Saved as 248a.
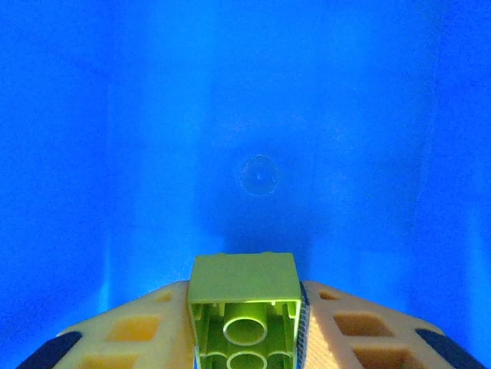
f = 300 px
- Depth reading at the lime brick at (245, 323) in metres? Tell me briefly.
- Depth: 0.09 m.
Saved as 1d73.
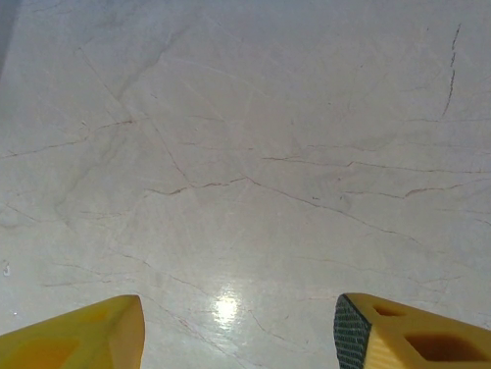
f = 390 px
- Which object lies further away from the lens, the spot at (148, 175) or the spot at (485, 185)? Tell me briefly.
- Looks like the spot at (148, 175).
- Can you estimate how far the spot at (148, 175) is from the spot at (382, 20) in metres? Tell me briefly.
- I get 0.16 m.
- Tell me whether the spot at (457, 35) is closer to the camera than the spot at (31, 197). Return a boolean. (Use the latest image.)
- True
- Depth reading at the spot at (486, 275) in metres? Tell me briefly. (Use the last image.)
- The camera is 0.21 m from the spot at (486, 275).
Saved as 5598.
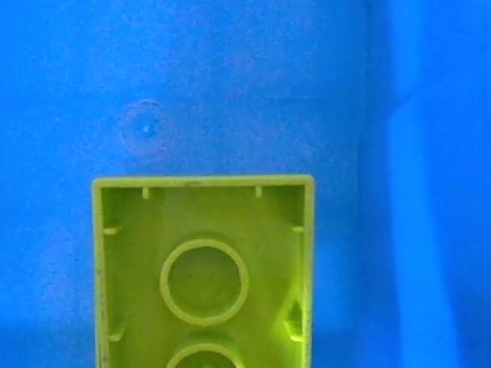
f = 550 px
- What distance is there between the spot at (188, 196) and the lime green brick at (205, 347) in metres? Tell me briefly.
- About 0.02 m, straight-line.
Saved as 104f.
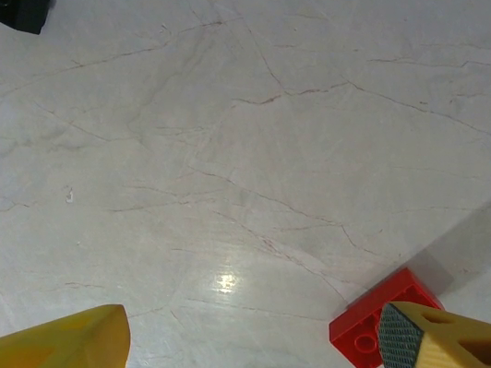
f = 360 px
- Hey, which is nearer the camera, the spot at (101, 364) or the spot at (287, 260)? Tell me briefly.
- The spot at (101, 364).
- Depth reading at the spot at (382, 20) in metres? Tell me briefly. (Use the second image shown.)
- 0.20 m.
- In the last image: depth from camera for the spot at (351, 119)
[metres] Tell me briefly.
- The depth is 0.21 m.
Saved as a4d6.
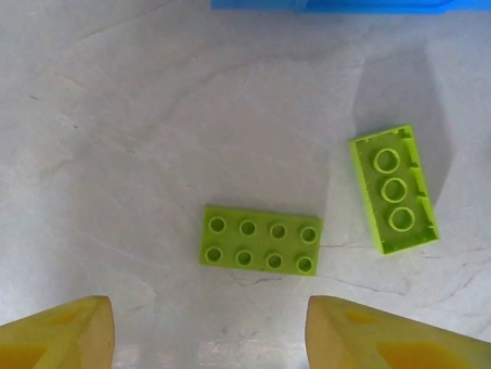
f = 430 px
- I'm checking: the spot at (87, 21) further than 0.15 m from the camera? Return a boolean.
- True
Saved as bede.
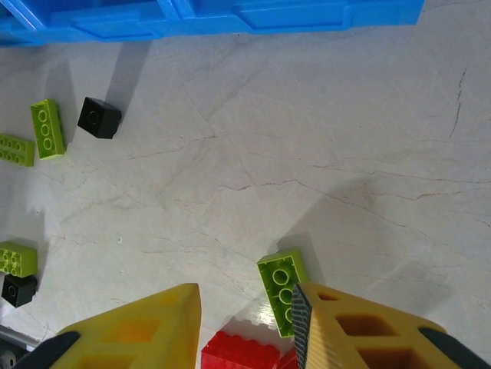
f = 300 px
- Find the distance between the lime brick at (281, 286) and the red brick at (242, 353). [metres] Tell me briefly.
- 0.07 m
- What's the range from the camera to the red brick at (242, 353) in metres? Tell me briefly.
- Close to 0.26 m.
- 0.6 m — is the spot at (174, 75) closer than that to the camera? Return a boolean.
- True
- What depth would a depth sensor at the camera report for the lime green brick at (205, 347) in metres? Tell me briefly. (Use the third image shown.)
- Its depth is about 0.08 m.
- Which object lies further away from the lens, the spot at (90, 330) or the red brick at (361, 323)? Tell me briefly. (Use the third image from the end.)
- The red brick at (361, 323) is further away.
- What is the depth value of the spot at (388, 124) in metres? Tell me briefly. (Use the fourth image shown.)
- That's 0.21 m.
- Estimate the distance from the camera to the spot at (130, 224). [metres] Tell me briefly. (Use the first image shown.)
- That's 0.13 m.
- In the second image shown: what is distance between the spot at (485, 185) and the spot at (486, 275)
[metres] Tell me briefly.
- The distance is about 0.05 m.
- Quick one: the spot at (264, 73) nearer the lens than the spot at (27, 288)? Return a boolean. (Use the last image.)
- True
